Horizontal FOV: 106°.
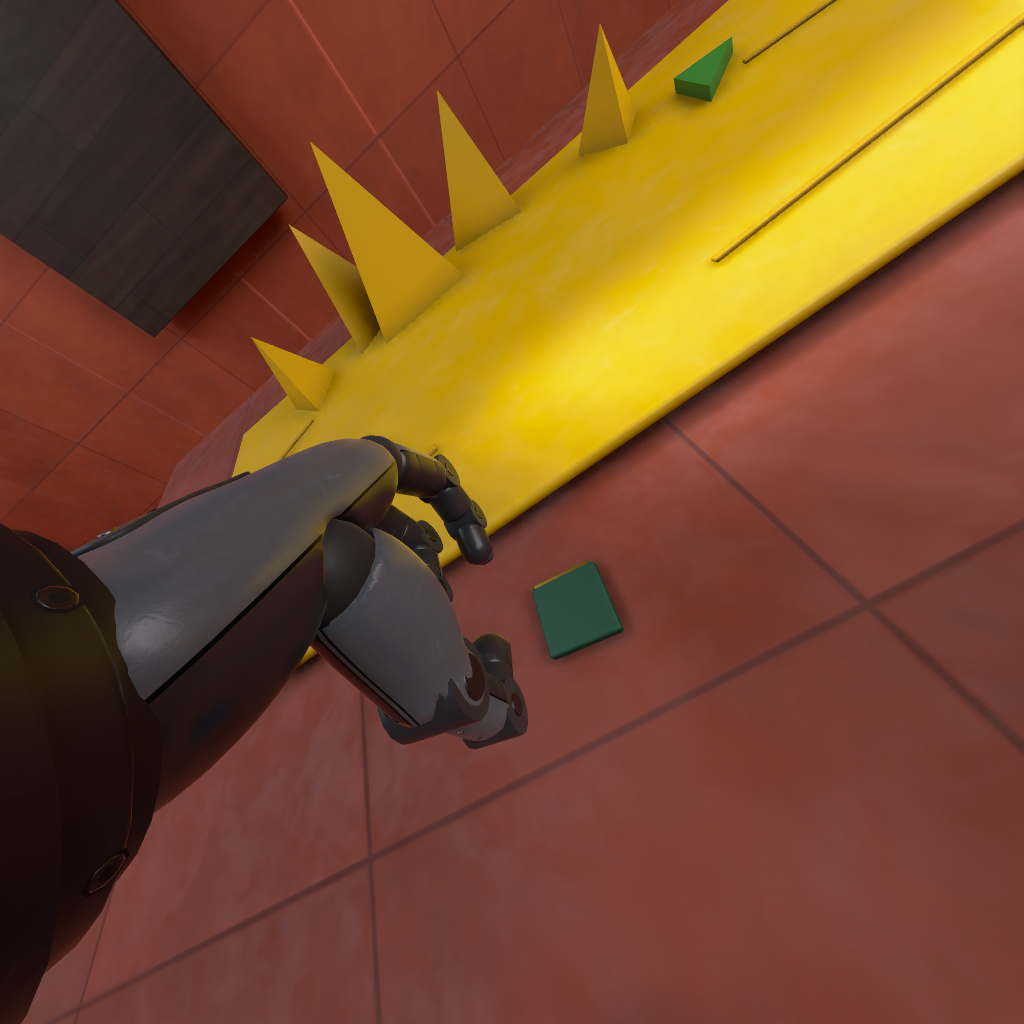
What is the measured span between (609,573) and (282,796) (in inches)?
11.60

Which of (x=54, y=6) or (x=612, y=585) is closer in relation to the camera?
(x=612, y=585)

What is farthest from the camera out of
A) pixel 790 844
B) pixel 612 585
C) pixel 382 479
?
pixel 612 585

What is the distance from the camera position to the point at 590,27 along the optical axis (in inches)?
42.74

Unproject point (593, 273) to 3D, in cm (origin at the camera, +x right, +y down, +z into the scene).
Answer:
(8.0, -23.4, 37.3)

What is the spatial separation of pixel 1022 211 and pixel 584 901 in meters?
0.429

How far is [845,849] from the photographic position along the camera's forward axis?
139 mm

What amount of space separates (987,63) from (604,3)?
1.387 metres

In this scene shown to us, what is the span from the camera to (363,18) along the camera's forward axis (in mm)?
954

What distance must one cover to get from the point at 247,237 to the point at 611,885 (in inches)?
60.99

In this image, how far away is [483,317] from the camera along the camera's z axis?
44.8 cm

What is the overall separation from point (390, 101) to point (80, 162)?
0.775 meters

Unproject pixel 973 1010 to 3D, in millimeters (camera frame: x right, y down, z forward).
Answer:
(137, 148, 113)

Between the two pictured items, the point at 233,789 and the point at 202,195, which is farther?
the point at 202,195

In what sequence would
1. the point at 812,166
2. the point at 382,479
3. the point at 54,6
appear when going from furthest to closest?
the point at 54,6
the point at 812,166
the point at 382,479

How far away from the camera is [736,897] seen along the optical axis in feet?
0.483

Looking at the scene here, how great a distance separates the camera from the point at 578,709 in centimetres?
20.8

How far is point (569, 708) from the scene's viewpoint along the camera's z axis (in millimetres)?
211

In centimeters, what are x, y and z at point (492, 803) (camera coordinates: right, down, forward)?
(-1.1, 15.9, 20.8)

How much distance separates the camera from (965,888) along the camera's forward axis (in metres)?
0.123

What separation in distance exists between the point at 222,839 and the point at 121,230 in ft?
4.813

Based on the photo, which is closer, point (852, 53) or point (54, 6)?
point (852, 53)

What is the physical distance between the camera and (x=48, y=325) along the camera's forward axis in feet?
3.803
